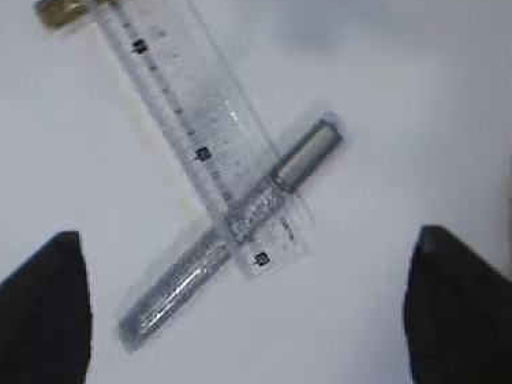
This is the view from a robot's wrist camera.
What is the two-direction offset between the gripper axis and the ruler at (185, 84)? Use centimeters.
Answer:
Go 2.3 centimeters to the left and 3.6 centimeters down.
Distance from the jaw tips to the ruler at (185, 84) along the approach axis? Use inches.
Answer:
Roughly 6.5 inches.
